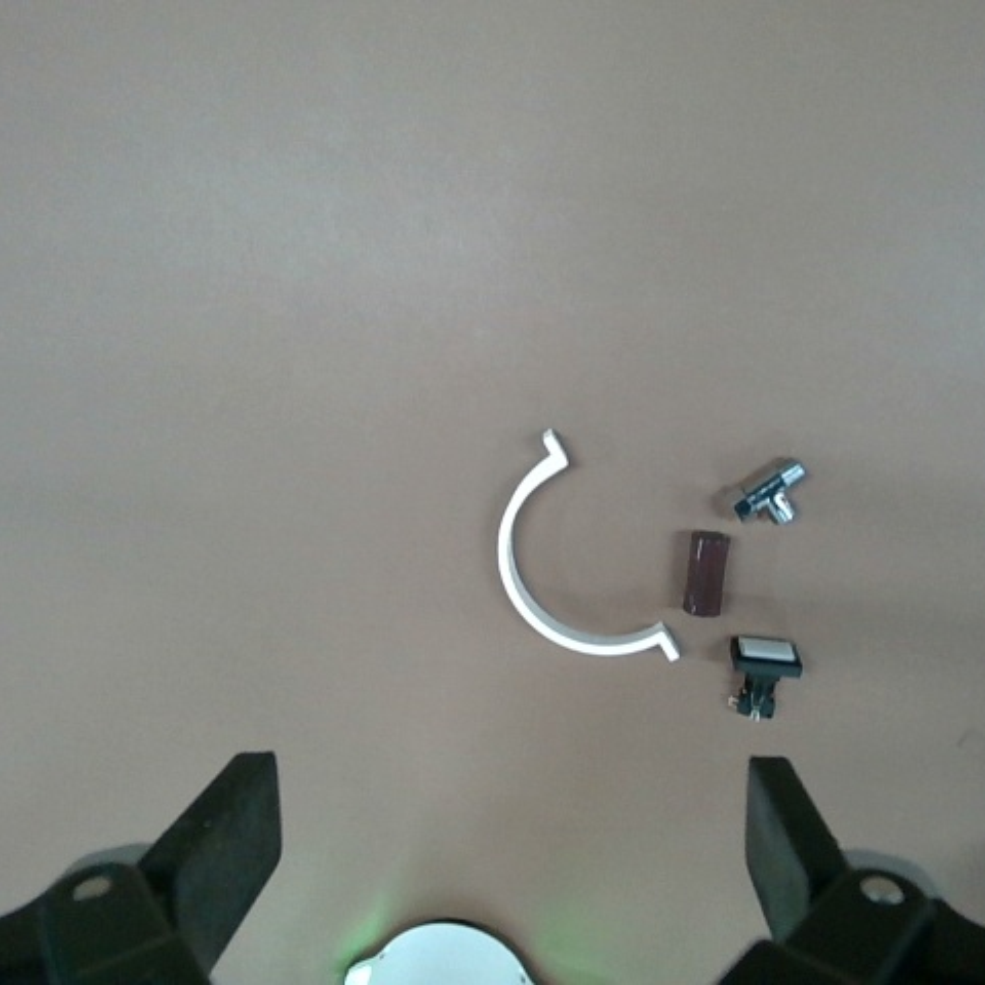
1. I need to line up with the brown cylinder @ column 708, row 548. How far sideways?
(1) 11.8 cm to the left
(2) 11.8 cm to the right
(2) 11.8 cm to the right
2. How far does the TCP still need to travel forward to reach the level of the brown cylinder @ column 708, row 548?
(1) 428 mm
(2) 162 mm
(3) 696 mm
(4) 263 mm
(1) 428 mm
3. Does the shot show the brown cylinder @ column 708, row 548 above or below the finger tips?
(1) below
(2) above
(2) above
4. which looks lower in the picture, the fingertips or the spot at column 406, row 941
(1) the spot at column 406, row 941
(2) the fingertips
(1) the spot at column 406, row 941
